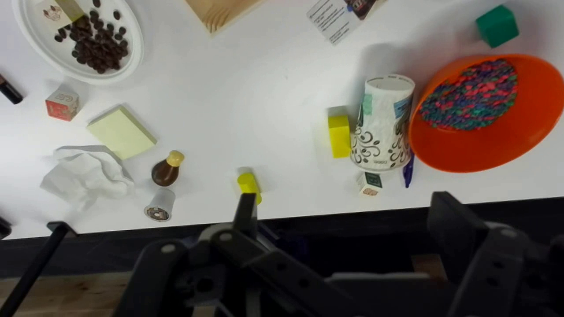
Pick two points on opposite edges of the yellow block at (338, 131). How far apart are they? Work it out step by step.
True size ≈ 6.5 cm
Edge pixels: (337, 116), (342, 157)
Size in pixels = √((342 - 337)² + (157 - 116)²) = 41 px
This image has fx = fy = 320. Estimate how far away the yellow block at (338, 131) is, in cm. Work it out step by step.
Distance from the camera = focal length × true size / size in pixels = 320 × 6.5 / 41 = 50.7 cm
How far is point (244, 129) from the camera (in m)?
0.509
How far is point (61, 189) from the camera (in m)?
0.566
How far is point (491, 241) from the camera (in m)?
0.110
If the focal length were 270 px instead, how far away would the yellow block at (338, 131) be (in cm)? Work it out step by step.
Distance from the camera = focal length × true size / size in pixels = 270 × 6.5 / 41 = 42.8 cm
